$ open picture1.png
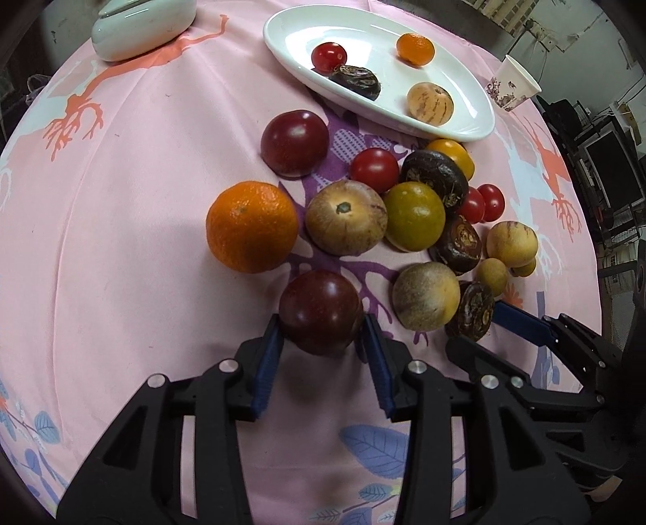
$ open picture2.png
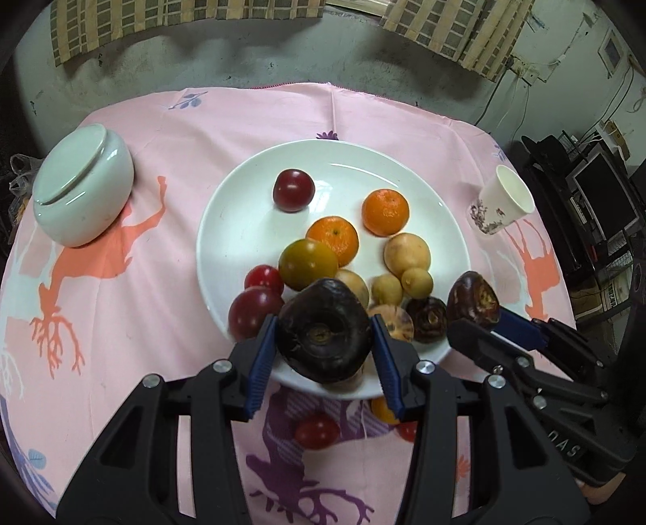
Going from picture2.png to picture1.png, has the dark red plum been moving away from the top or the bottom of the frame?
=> The top.
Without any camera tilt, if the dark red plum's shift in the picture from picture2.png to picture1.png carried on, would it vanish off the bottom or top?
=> Bottom.
